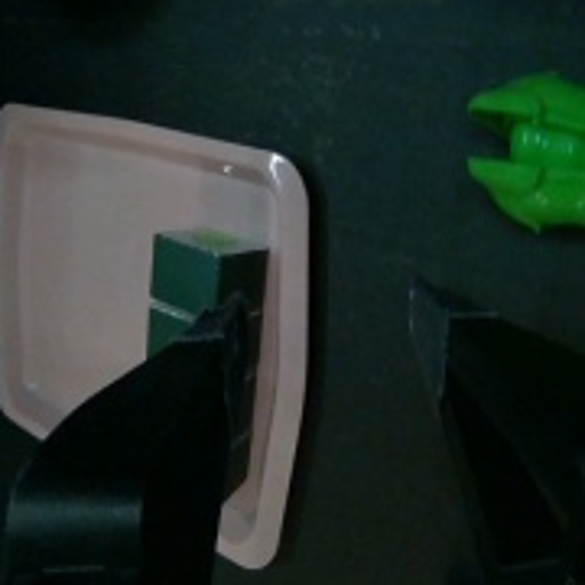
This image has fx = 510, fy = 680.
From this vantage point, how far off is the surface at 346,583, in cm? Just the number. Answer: 23.6
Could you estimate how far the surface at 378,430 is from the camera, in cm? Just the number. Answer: 22.0
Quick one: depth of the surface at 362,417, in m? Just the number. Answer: 0.223
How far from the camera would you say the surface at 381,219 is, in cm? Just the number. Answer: 20.8
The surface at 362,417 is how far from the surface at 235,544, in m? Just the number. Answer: 0.084
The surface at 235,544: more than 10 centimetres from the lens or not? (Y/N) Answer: Y
